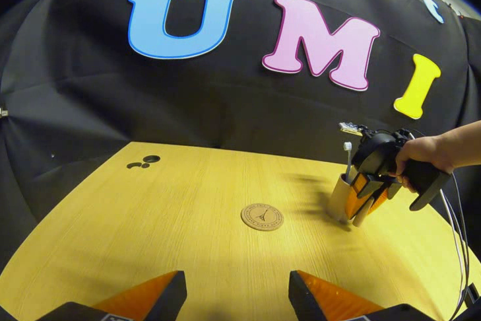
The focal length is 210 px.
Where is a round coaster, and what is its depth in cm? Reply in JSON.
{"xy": [260, 215], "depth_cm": 42.7}
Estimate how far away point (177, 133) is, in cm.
65.6
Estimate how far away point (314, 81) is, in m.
0.54
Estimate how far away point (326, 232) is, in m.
0.40
